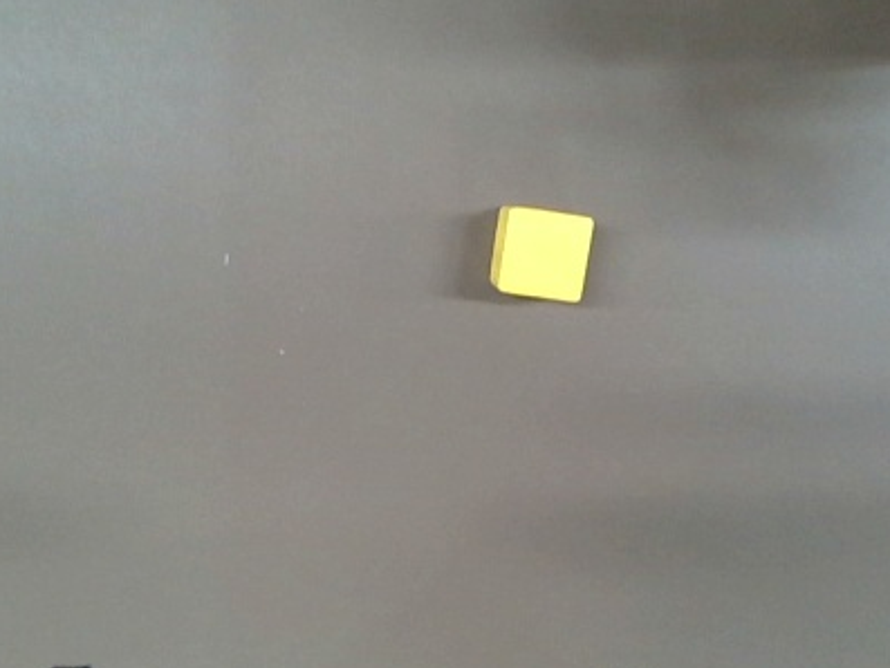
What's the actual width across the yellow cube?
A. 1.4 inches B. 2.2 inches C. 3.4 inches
B.
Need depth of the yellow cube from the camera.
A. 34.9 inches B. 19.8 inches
B.
